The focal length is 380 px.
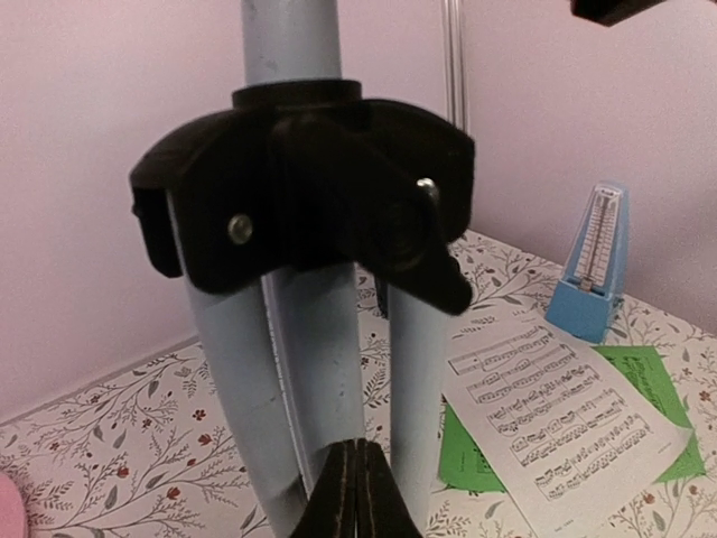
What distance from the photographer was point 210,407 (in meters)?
0.413

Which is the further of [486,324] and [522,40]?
[522,40]

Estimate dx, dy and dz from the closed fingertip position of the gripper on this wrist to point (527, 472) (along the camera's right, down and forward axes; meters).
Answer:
(0.163, 0.145, 0.207)

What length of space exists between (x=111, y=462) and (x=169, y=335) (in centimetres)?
23.1

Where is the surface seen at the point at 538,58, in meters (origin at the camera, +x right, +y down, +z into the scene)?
(0.316, -0.354, 0.543)

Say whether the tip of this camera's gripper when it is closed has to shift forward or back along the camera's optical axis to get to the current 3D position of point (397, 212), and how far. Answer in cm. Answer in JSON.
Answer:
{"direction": "back", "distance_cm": 4.0}

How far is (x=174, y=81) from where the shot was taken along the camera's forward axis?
420mm

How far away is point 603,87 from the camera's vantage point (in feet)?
1.546

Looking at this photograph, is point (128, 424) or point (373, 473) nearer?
point (373, 473)

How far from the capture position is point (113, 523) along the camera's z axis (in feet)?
0.879

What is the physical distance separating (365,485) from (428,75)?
0.728 m

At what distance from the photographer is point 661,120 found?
1.359 feet

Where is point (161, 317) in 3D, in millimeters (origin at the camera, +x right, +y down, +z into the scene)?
(-288, 80, 519)

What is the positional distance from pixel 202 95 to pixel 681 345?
0.747m

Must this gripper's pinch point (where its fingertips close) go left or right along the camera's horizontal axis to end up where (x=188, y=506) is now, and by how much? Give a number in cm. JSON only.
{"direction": "left", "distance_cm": 16.2}

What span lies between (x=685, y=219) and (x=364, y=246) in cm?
63.6

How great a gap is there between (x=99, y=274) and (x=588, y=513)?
2.053 ft

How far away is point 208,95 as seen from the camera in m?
0.455

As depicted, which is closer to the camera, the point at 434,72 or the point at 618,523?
the point at 618,523

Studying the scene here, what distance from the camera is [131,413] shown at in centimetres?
40.4

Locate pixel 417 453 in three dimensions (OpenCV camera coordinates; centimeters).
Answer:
(1.8, 5.4, 10.0)

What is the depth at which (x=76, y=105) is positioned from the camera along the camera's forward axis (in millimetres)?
356

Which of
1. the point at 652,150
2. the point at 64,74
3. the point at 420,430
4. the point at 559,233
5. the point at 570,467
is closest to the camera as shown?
the point at 420,430

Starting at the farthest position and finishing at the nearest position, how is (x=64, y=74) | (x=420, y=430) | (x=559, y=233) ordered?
(x=559, y=233) > (x=64, y=74) > (x=420, y=430)

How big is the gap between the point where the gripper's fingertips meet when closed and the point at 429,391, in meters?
0.027

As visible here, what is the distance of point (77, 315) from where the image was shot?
0.436 m

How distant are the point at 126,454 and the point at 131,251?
0.265m
